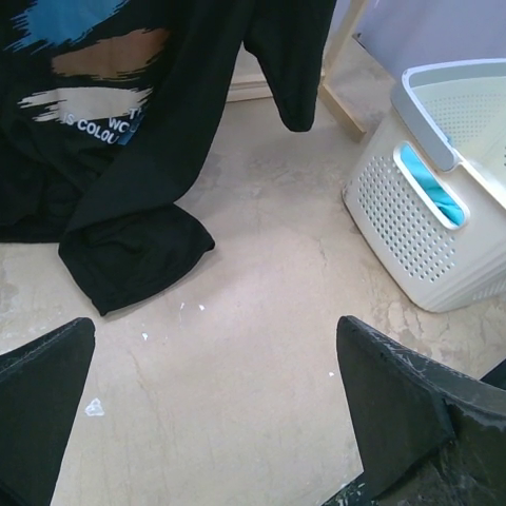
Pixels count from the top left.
> For alignment with the t-shirt near x=97, y=100, is a left correction of the hand required? Yes or no?
yes
> Should the TCP slide left or right to align with the teal garment near x=415, y=166?
right
> How far is it, along the gripper's heading, from the fingertips to the teal garment near x=415, y=166? (Unit: centimeters)
32.1 cm
> In gripper-forward terms, how far away is the t-shirt near x=97, y=100 from the tips? (Unit: centimeters)
35.2 cm
